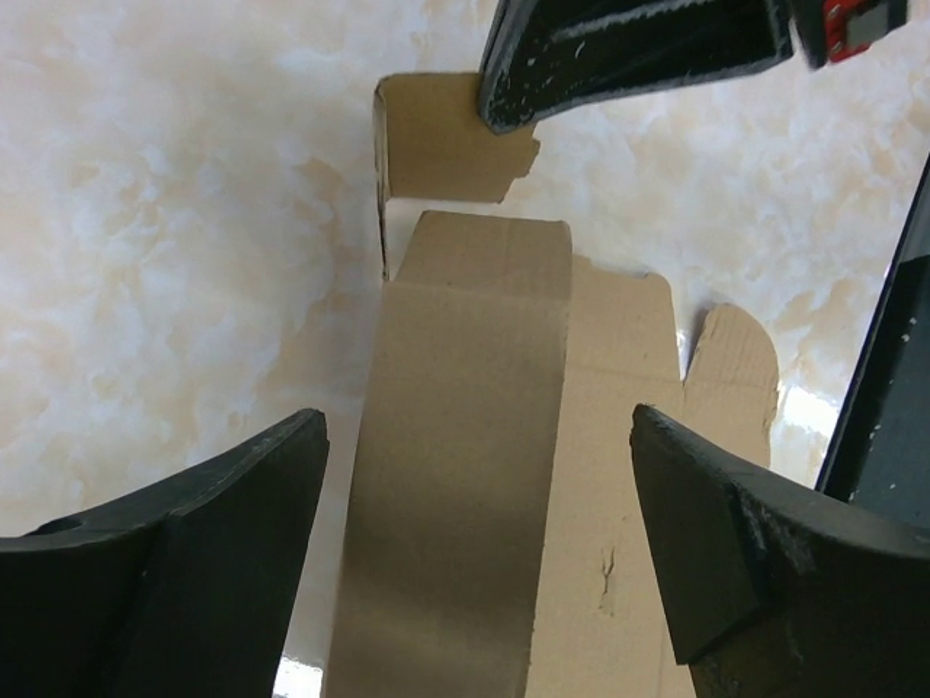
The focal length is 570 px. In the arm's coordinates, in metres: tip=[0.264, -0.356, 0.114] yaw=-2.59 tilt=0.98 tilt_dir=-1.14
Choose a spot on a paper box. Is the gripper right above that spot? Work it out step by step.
Paper box: at (462, 567)
Where the gripper would land: (475, 423)
Offset right in the picture ≈ -0.005 m
Offset up in the picture ≈ -0.035 m
Picture right, in the arm's axes = (cos(yaw), sin(yaw)) = (cos(-2.59), sin(-2.59)) = (-0.852, -0.524)
Picture up, in the arm's axes = (-sin(yaw), cos(yaw)) = (0.524, -0.852)
Move = offset right × picture right + offset up × picture up = -0.005 × (-0.852, -0.524) + (-0.035) × (0.524, -0.852) = (-0.014, 0.032) m
New position = tip + move = (0.264, -0.356) + (-0.014, 0.032) = (0.250, -0.324) m
Distance to move = √((-0.014)² + 0.032²) = 0.035 m
Lined up (within 0.02 m)? 0.035 ≥ 0.02, so no
